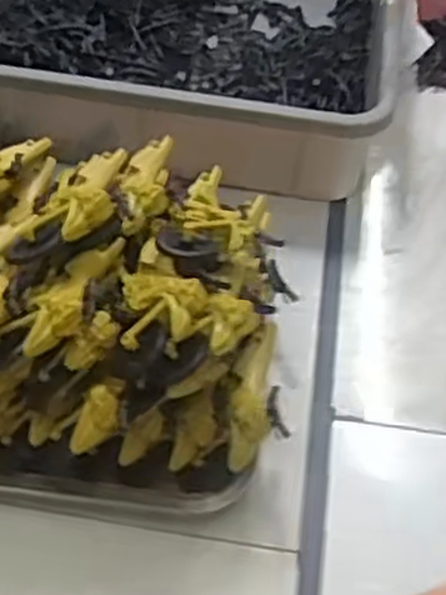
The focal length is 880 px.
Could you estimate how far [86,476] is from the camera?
1.777 ft

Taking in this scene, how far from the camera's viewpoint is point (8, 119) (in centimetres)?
72.0

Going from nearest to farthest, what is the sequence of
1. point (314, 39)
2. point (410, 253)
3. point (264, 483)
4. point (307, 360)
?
point (264, 483), point (307, 360), point (410, 253), point (314, 39)

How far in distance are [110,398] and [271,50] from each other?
1.560 feet

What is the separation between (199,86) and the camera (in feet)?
2.664

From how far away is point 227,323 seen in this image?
0.501 metres

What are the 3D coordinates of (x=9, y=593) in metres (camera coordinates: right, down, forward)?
(-0.124, 0.170, 0.511)

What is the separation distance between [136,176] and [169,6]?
35.4cm

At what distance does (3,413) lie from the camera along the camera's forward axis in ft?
1.732

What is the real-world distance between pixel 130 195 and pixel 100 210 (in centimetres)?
4.0

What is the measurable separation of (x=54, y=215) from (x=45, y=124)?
21.7 centimetres

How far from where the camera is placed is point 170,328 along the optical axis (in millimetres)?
503

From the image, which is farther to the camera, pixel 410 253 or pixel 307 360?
pixel 410 253

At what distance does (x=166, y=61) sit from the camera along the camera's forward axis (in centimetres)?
80.2

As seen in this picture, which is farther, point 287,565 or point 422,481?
point 422,481

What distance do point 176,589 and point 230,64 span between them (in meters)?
0.501

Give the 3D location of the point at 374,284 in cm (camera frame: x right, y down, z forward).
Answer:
(11.6, -1.0, 68.1)

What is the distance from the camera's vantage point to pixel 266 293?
1.964 feet

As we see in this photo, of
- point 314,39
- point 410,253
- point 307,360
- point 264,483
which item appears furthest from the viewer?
point 314,39

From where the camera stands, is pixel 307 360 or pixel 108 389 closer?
pixel 108 389

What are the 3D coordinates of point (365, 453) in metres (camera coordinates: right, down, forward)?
(0.096, 0.105, 0.603)

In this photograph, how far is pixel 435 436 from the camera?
1.952ft
